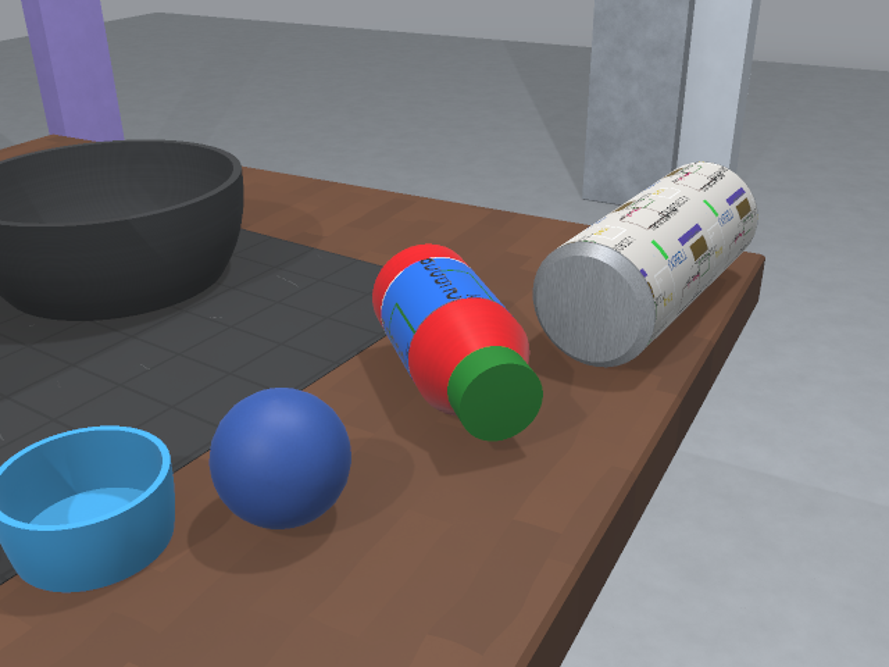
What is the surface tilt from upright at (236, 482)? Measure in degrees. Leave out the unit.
12
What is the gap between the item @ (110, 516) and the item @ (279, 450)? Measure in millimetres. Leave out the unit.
11
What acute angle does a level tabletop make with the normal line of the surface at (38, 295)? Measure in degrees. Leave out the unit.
22
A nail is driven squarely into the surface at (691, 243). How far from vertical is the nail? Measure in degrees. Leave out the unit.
54
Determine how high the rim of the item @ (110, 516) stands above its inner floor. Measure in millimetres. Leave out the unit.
21
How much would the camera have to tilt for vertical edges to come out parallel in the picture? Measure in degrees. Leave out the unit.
27
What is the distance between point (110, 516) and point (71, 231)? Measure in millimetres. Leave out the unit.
170
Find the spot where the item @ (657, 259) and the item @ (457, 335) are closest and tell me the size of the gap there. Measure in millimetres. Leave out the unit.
18
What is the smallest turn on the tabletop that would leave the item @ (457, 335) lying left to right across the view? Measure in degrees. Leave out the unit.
72
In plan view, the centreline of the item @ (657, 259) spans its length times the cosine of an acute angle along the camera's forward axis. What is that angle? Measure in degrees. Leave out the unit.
35
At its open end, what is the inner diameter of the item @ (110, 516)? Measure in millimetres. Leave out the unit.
47
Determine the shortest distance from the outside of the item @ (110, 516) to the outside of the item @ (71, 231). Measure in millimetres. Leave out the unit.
119
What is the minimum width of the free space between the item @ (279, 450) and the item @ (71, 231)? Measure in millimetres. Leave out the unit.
135
